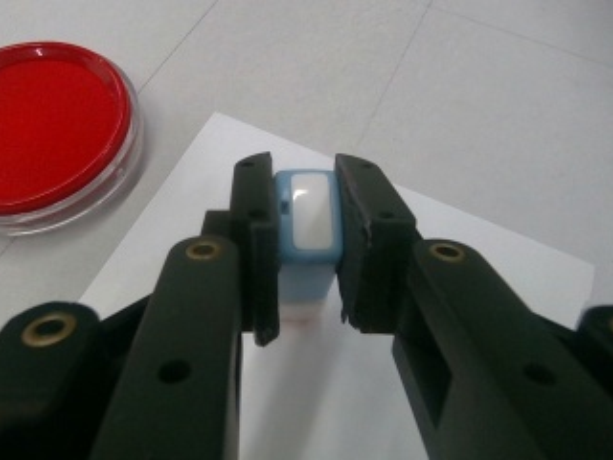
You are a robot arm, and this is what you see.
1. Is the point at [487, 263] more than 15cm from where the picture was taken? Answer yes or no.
no
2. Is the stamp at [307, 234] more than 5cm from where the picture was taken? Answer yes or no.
yes
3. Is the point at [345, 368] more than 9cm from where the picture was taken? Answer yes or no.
yes
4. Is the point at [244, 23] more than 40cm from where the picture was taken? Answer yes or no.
no
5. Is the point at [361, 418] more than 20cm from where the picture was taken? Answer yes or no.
no
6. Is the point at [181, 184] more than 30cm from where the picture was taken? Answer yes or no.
no
